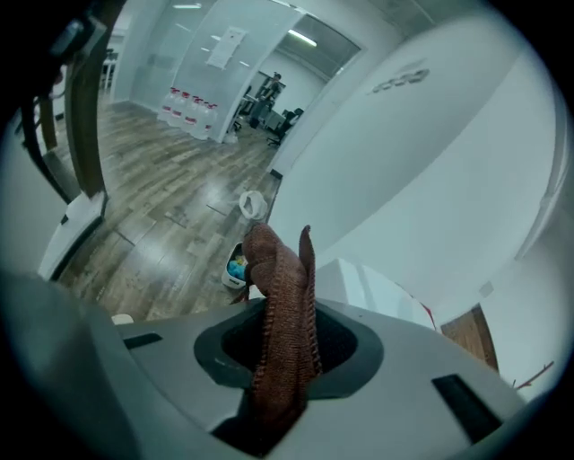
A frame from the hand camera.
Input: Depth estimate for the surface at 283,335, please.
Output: about 2.7 in
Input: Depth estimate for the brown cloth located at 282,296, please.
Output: about 3.1 in
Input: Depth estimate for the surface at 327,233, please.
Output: about 15.2 in
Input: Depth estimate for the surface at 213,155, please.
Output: about 60.0 in
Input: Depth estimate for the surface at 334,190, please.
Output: about 18.3 in
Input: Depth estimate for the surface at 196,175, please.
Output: about 46.0 in
